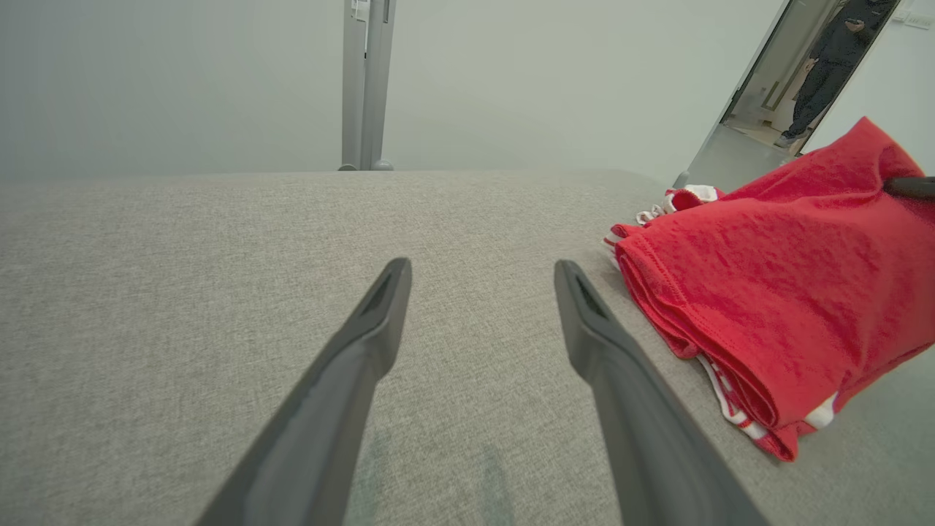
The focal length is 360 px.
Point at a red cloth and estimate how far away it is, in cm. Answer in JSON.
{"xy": [780, 278], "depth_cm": 22.1}
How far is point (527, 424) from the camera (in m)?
0.163
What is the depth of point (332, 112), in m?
0.569
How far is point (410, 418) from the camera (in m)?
0.152
